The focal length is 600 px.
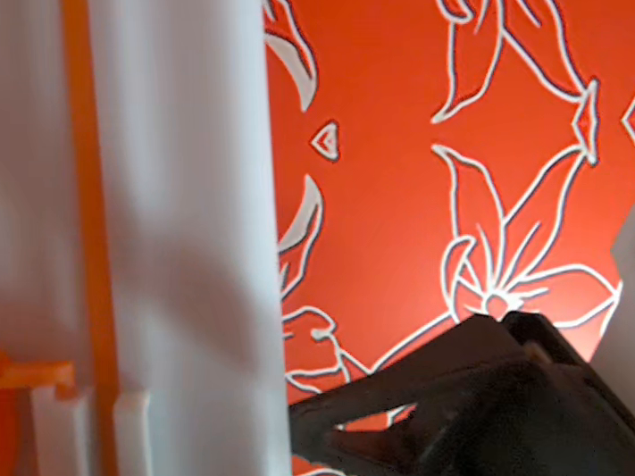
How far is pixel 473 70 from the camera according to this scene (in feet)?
2.38

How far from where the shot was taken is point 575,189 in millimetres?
761

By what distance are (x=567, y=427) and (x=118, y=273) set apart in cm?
15.0

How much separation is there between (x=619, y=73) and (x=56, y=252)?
77.6 centimetres

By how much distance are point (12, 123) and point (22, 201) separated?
0.036ft

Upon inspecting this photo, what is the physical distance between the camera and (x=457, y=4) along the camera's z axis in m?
0.71

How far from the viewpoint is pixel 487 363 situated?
0.656 feet

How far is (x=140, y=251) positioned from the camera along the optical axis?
0.285 ft

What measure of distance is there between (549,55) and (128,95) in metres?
0.73

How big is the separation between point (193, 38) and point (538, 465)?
0.544 feet

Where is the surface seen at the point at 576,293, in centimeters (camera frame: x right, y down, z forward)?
(29.9, 6.1, 78.2)

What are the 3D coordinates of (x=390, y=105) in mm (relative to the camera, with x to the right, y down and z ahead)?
(79, -145, 721)

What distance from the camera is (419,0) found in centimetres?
70.5

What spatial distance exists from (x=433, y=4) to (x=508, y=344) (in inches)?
22.74

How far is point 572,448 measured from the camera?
0.19 meters

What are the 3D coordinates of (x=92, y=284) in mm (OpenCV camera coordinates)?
(-34, 7, 86)

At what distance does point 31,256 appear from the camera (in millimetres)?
84

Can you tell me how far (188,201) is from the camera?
0.290 ft
